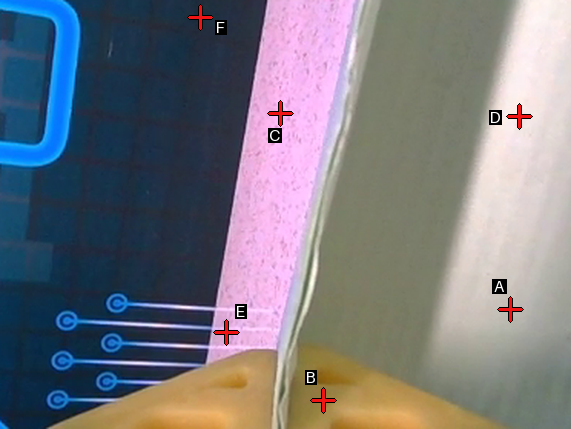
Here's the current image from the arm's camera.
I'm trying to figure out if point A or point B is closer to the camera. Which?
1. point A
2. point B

2

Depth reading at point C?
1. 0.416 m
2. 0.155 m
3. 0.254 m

1

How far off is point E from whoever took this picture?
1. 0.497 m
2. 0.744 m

1

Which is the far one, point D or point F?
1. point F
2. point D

1

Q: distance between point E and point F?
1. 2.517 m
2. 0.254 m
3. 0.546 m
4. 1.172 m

2

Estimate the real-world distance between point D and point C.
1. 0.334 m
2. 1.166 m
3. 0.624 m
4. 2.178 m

1

